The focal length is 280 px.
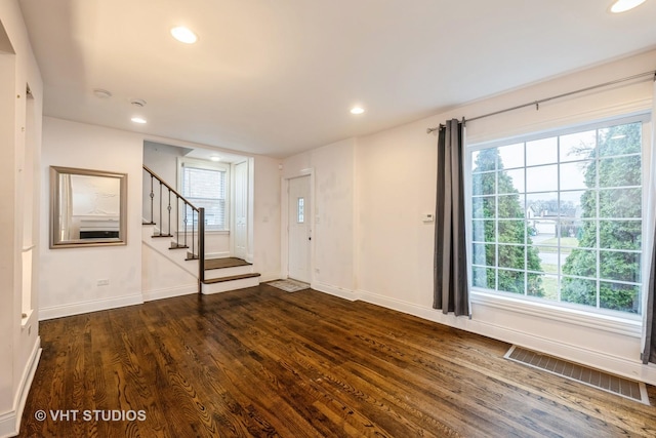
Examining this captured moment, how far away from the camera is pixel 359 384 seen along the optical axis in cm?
215

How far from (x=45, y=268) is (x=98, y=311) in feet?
2.74

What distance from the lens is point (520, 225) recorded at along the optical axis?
298cm

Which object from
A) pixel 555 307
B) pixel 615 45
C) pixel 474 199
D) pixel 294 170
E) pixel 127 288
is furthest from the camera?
pixel 294 170

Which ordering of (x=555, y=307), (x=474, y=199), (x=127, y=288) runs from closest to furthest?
(x=555, y=307)
(x=474, y=199)
(x=127, y=288)

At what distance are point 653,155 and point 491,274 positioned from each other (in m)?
1.67

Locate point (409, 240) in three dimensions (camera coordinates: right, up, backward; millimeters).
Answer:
(1112, -294, -3771)

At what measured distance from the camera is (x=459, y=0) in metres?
1.69

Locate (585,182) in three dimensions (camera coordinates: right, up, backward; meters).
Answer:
(2.41, 0.34, -2.58)

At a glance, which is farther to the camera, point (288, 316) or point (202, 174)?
point (202, 174)

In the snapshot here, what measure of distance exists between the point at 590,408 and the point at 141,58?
4.27 meters

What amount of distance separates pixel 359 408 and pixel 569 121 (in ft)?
9.96

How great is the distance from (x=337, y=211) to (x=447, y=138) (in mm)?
2084

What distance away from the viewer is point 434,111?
3391 mm

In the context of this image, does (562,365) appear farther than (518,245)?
No

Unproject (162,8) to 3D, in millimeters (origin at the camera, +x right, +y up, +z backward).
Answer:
(-1046, 1327, -1746)

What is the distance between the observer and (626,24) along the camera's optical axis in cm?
191

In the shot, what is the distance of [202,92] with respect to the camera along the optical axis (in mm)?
2893

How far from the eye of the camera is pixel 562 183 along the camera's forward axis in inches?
107

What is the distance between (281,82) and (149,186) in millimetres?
4044

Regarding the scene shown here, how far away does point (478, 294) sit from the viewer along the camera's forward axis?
313 cm

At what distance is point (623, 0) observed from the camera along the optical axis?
1.69 metres

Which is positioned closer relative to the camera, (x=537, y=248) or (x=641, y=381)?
(x=641, y=381)
